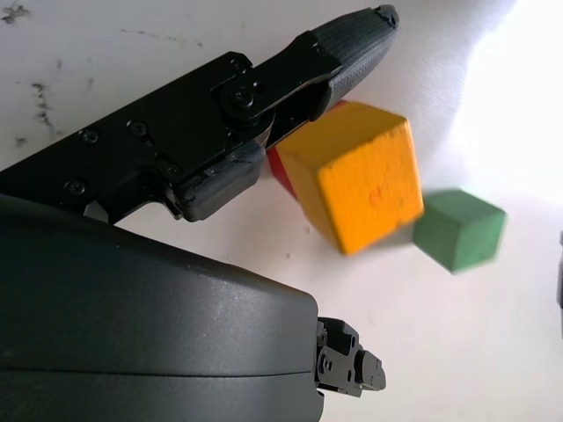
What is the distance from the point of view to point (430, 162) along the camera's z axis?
0.279 m

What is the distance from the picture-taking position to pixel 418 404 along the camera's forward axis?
0.415 m

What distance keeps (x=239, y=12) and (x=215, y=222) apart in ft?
0.418

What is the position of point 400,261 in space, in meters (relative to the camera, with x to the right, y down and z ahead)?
(0.101, 0.045, 0.311)

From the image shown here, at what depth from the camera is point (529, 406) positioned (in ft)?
1.727

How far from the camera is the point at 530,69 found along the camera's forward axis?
0.916ft

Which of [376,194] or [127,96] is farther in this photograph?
[127,96]

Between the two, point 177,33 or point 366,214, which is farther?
point 177,33

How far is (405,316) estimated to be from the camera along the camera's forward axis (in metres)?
0.343

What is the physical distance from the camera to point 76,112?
0.588ft

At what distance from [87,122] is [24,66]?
35 mm

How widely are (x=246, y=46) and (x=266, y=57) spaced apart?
13mm

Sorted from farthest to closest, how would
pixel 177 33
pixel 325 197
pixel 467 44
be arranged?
pixel 467 44, pixel 177 33, pixel 325 197

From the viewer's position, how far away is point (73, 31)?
0.165 metres

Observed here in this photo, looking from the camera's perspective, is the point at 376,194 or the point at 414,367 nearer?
the point at 376,194

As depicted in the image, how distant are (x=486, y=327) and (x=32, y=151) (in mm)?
461

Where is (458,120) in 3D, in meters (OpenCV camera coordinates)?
(0.135, -0.072, 0.273)

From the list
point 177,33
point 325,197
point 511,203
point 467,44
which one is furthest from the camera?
point 511,203

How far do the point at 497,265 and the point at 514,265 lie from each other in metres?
0.027

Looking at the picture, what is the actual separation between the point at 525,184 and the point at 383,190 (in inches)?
10.47

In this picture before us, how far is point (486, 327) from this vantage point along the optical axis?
402mm

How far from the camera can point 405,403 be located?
404mm

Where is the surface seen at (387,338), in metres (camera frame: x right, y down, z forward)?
(0.099, 0.128, 0.346)
